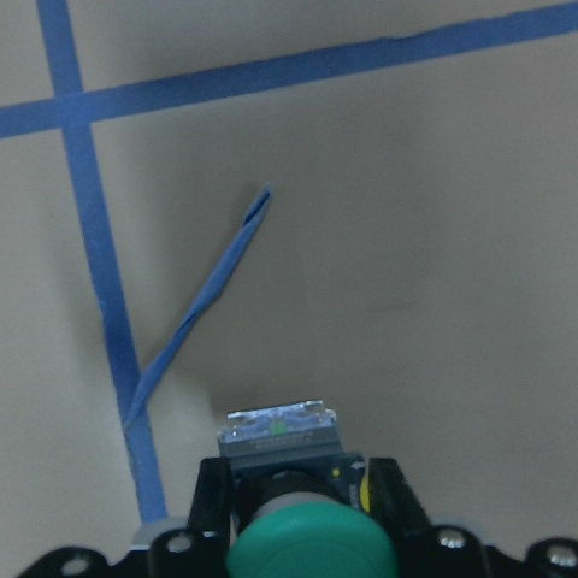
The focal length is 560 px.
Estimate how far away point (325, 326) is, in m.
0.196
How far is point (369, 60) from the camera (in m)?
0.187
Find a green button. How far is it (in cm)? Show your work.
Position in the image: (310, 546)
Opposite edges: (237, 537), (388, 537)
Size in pixels = 388 - 237 = 151 px
Real size ~ 3.1 cm
Depth = focal length * real size / size in pixels = 560 * 3.1 / 151 = 11.5 cm
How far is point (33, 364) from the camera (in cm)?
19.6
